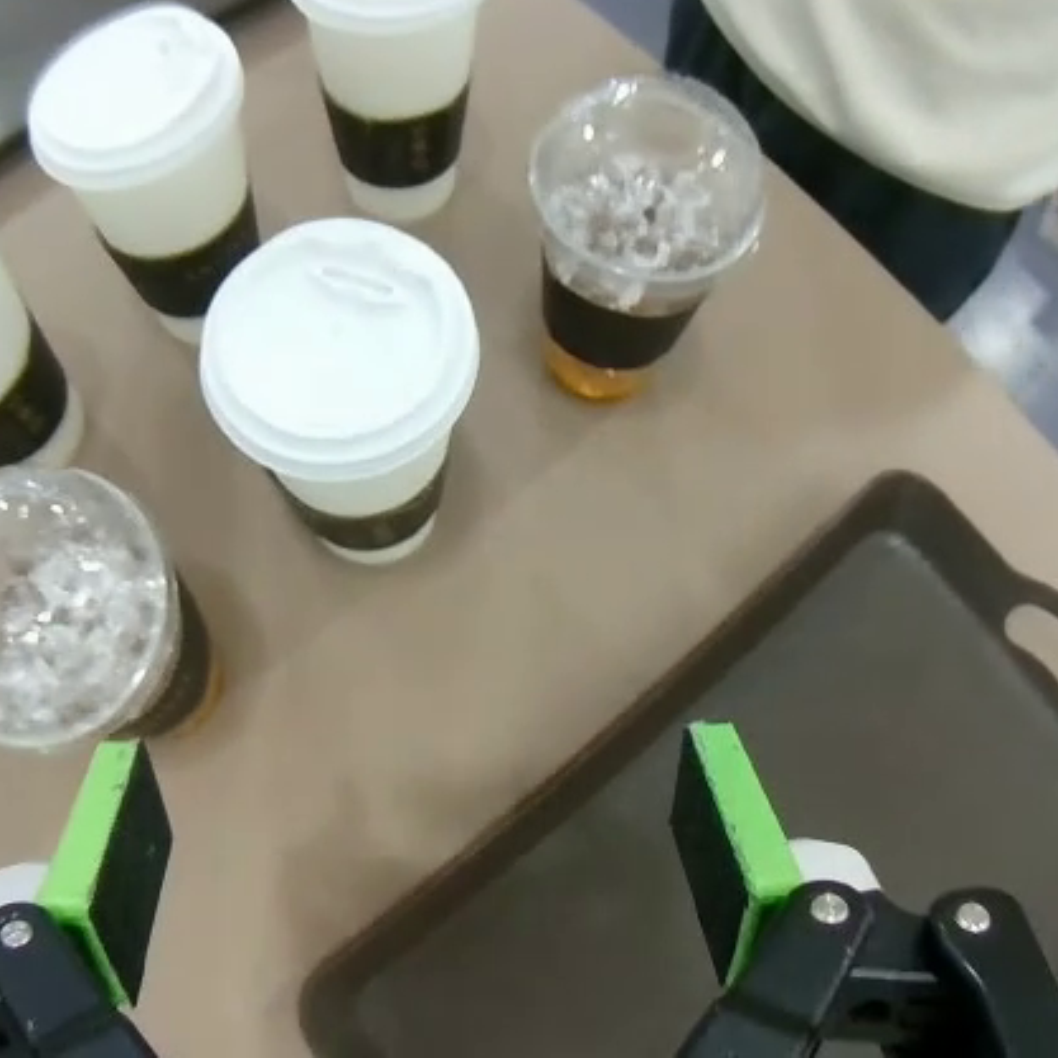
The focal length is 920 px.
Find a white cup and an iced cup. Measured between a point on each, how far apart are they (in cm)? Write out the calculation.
White cup: at (343, 346), depth ≈ 27.8 cm
Iced cup: at (648, 168), depth ≈ 30.9 cm
Gap across the image ≈ 12.0 cm
Depth gap = 30.9 − 27.8 = 3.1 cm
Straight-line distance = √(gap across the image² + depth gap²) = √(12.0² + 3.1²) = 12.4 cm
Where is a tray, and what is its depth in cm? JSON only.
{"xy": [912, 739], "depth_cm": 40.5}
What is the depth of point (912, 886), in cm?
37.8
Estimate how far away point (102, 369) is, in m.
0.451
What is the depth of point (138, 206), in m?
0.331
